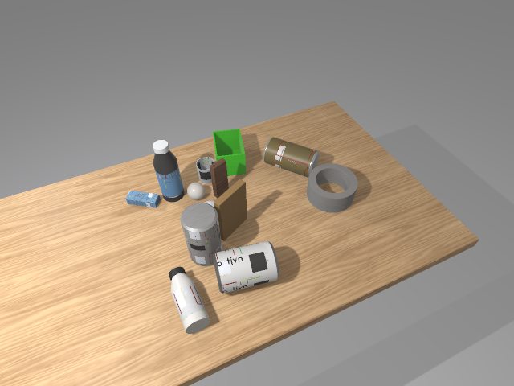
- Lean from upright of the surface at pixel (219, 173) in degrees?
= 0
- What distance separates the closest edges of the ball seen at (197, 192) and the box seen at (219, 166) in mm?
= 18
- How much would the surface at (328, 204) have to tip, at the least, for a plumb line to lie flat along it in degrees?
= 0
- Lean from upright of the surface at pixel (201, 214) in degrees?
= 90
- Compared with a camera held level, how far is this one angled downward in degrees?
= 49
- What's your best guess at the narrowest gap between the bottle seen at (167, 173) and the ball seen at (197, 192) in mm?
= 11
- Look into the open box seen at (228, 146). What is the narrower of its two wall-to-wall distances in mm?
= 61
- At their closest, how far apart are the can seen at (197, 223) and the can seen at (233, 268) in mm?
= 5
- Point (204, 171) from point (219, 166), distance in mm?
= 74
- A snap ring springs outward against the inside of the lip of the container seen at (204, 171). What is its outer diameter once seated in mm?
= 41
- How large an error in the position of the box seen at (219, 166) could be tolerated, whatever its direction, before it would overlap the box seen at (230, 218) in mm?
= 74
